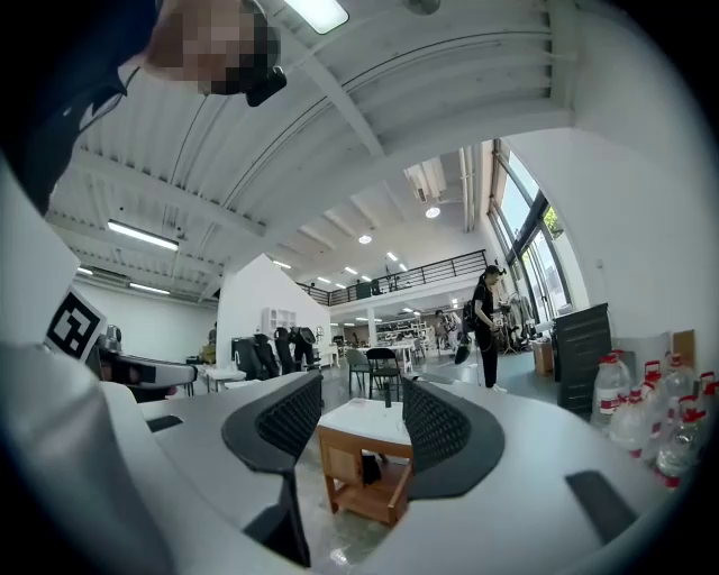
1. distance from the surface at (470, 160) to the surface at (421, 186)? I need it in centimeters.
about 158 centimeters
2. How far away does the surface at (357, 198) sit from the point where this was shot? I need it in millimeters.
about 5613 millimeters
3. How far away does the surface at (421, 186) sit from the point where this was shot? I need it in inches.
about 177 inches
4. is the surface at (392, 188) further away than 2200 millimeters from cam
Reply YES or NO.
YES
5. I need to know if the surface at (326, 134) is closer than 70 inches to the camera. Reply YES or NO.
YES
